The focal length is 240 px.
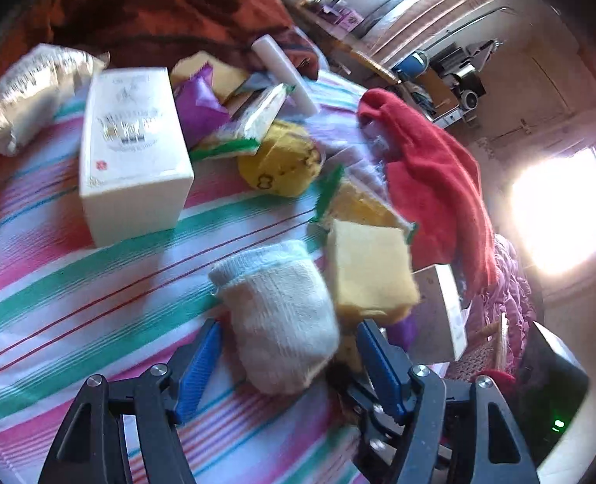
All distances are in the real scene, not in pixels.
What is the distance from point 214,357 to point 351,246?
0.101 m

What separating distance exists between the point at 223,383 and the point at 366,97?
45.2 cm

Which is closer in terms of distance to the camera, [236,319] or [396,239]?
[236,319]

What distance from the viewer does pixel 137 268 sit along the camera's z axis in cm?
10.5

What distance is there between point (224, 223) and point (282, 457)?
0.514 ft

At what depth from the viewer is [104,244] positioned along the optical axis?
3.77 inches

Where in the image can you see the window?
(555,219)

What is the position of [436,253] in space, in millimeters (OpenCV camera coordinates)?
(167, 12, 253)

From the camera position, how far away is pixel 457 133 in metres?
1.954

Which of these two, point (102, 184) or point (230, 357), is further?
point (230, 357)

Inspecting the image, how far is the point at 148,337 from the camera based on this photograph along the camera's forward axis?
0.095 meters

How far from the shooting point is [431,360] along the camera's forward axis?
18.5cm

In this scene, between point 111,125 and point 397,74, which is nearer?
point 111,125

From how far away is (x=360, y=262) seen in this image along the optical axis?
0.457 feet

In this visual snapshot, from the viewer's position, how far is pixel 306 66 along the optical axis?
25.3 cm

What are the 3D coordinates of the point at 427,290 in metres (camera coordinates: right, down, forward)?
(0.125, 0.045, 0.201)

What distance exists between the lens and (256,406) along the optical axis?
11.1 cm

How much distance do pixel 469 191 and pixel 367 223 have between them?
0.193 meters
